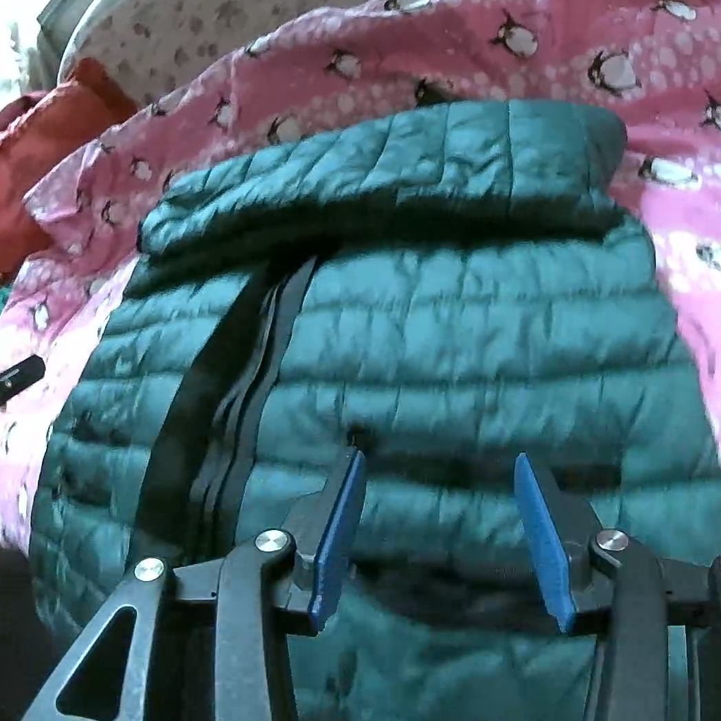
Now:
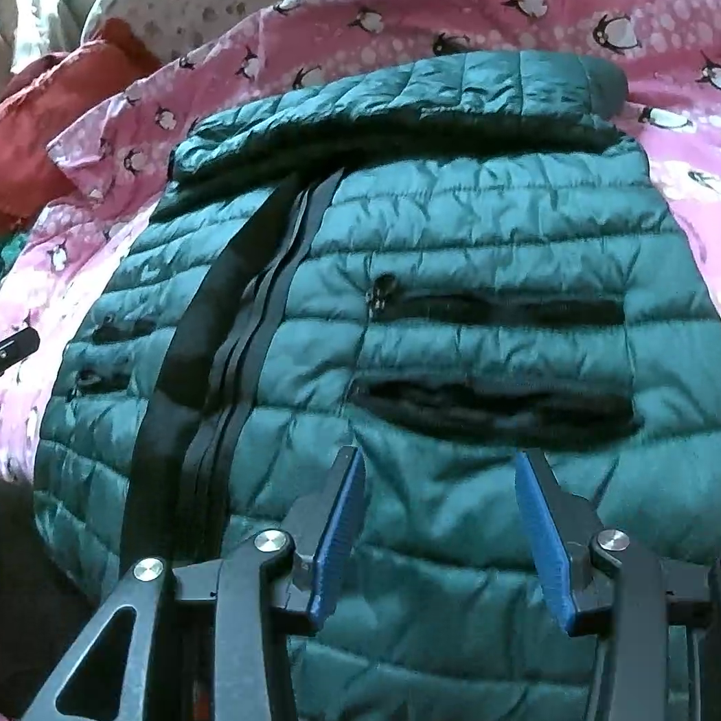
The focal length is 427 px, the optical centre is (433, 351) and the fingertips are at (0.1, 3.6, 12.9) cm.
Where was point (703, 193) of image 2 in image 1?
[712, 279]
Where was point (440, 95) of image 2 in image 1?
[419, 167]
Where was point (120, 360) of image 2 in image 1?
[100, 470]
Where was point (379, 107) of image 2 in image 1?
[350, 188]
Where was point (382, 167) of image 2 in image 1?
[357, 260]
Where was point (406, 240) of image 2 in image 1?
[381, 372]
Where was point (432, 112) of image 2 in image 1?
[410, 197]
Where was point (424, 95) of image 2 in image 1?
[401, 168]
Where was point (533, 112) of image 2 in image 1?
[524, 196]
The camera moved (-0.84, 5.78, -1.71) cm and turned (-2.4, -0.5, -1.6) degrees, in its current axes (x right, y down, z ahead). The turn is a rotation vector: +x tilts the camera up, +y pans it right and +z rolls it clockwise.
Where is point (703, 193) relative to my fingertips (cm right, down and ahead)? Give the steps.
Match in image 1: (712, 279)
Lens distortion: too large to triangulate
Estimated depth ≈ 23.1 cm
Right of the camera ≈ 18.3 cm
Down from the camera ≈ -10.7 cm
Offset = (right, down, depth) - fingertips = (18.3, -10.7, 23.1) - (0.1, 3.6, 12.9) = (18.2, -14.3, 10.2) cm
Would the fingertips close on that exact spot? no
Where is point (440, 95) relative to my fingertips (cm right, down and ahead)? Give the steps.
Match in image 1: (419, 167)
Lens distortion: too large to triangulate
Estimated depth ≈ 27.1 cm
Right of the camera ≈ 0.5 cm
Down from the camera ≈ -18.8 cm
Offset = (right, down, depth) - fingertips = (0.5, -18.8, 27.1) - (0.1, 3.6, 12.9) = (0.4, -22.4, 14.2) cm
Would the fingertips close on that exact spot? no
